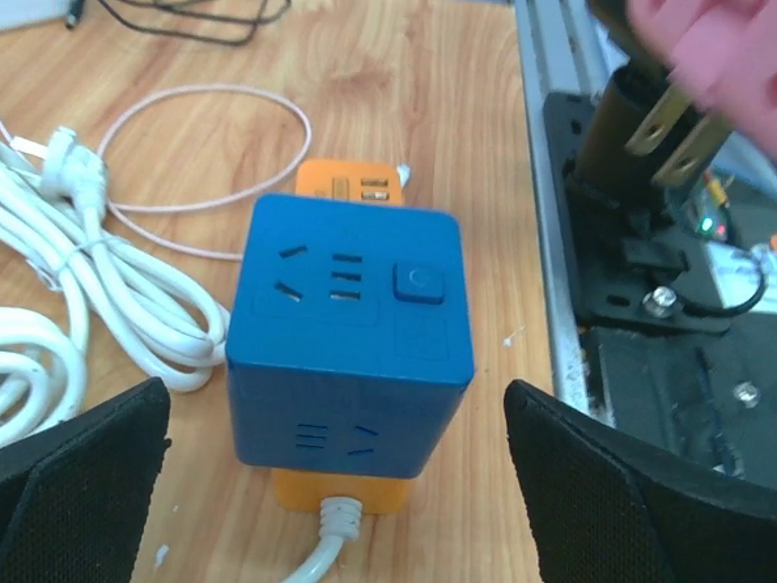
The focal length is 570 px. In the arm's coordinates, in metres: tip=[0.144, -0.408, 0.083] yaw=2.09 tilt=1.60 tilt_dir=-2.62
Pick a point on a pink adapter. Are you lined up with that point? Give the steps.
Pink adapter: pixel (772, 60)
Going straight down, the gripper lands at: (334, 388)
Gap right in the image: about 0.062 m
Gap up in the image: about 0.000 m
Image right, in the arm's axes = (cos(yaw), sin(yaw)) = (cos(2.09), sin(2.09)) = (-0.496, 0.868)
Image up, in the arm's axes = (-sin(yaw), cos(yaw)) = (-0.868, -0.496)
Move = gap right * image right + gap up * image up = 0.062 * (-0.496, 0.868) + 0.000 * (-0.868, -0.496) = (-0.031, 0.054) m
Goal = tip + move = (0.144, -0.408) + (-0.031, 0.054) = (0.113, -0.354) m
Length of the move = sqrt((-0.031)^2 + 0.054^2) = 0.062 m
Lined up (within 0.02 m)? 0.062 >= 0.02, so no
